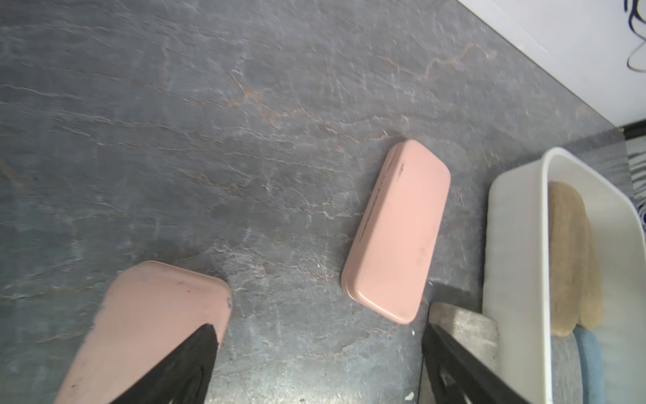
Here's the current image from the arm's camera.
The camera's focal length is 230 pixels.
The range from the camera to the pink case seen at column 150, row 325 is 5.1 in.
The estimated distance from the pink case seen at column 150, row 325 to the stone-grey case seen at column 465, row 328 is 10.1 in.
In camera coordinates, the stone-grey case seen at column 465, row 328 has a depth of 8.5 in.
